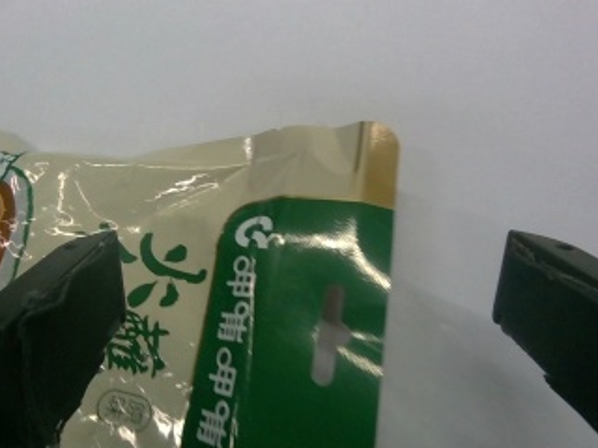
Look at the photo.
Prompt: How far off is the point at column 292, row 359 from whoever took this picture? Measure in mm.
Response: 95 millimetres

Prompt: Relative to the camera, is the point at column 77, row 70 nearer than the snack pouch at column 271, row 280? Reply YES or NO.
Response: NO

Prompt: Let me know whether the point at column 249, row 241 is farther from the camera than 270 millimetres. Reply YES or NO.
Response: NO

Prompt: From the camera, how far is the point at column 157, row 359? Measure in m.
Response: 0.111 metres

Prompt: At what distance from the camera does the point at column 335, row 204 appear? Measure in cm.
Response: 10.9 centimetres

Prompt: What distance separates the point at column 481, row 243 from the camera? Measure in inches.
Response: 5.2 inches

